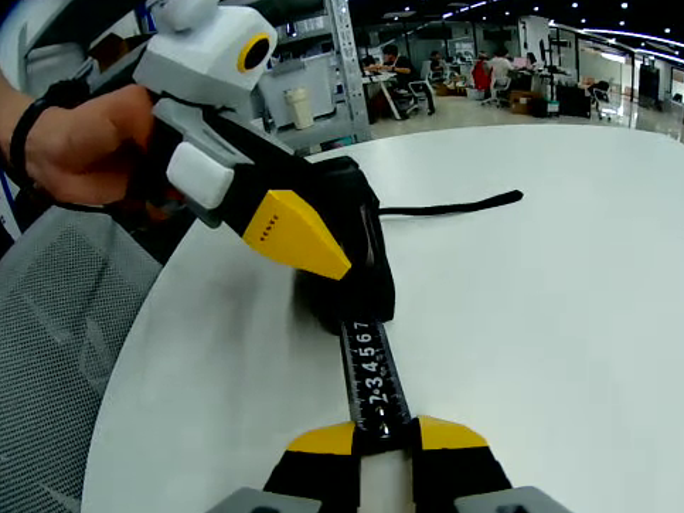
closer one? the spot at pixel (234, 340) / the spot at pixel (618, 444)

Of the spot at pixel (234, 340) and the spot at pixel (618, 444), the lower depth value goes to the spot at pixel (618, 444).

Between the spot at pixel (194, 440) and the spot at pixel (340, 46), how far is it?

In the real scene, the spot at pixel (340, 46) and the spot at pixel (194, 440) are separated by 98.5 cm, point to point.

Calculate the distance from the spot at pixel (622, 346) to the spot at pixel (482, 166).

The spot at pixel (622, 346) and the spot at pixel (482, 166) are 27.9 cm apart.

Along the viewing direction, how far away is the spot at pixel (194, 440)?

The camera sees the spot at pixel (194, 440) at a depth of 13.6 cm.

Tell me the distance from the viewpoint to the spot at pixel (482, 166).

The camera's distance to the spot at pixel (482, 166) comes out to 33.2 cm.

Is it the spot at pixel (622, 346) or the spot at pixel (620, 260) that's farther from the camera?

In this photo, of the spot at pixel (622, 346) and the spot at pixel (620, 260), the more distant one is the spot at pixel (620, 260).

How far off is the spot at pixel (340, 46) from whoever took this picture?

The z-distance from the camera to the spot at pixel (340, 46) is 76.6 cm.

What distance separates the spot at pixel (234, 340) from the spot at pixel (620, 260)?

The distance from the spot at pixel (234, 340) to the spot at pixel (620, 260) is 29.6 cm.

